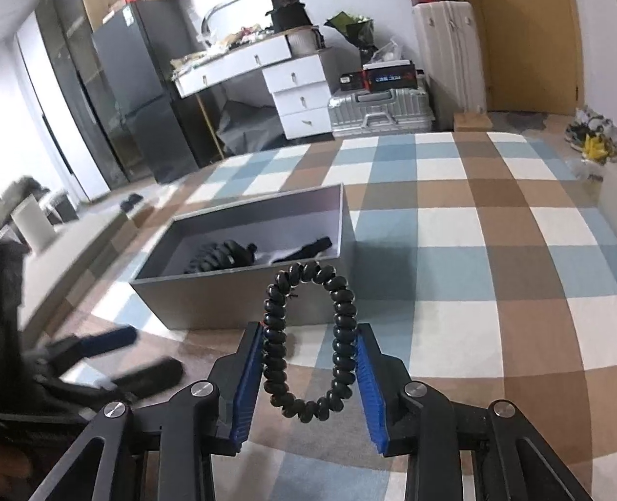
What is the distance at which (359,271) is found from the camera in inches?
10.09

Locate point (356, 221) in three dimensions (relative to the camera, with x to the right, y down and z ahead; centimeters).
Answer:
(5.0, -3.1, 31.5)

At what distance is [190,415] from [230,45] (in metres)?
1.90

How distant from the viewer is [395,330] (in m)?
0.20

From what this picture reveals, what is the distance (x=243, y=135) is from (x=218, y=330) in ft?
5.84

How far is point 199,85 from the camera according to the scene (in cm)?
157.9

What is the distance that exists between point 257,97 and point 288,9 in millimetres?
843

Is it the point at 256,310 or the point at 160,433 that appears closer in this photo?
the point at 160,433

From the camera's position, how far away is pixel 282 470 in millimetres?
143

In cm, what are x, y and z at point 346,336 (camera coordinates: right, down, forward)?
(1.5, 3.3, 11.3)

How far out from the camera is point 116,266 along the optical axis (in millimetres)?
396

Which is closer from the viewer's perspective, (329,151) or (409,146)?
(409,146)

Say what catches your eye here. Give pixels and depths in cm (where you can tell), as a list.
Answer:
- checked bedspread (497, 257): 22.1 cm
- silver suitcase (375, 110): 123.6 cm
- white desk (253, 62): 140.7 cm
- black beaded bracelet (275, 354)
- grey open box (224, 301): 21.7 cm

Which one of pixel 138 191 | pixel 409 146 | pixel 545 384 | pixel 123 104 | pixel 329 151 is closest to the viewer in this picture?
pixel 545 384

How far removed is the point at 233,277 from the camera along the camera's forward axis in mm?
196

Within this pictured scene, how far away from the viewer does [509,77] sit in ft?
4.58

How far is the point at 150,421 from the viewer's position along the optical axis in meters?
0.06

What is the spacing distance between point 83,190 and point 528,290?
3.62 metres
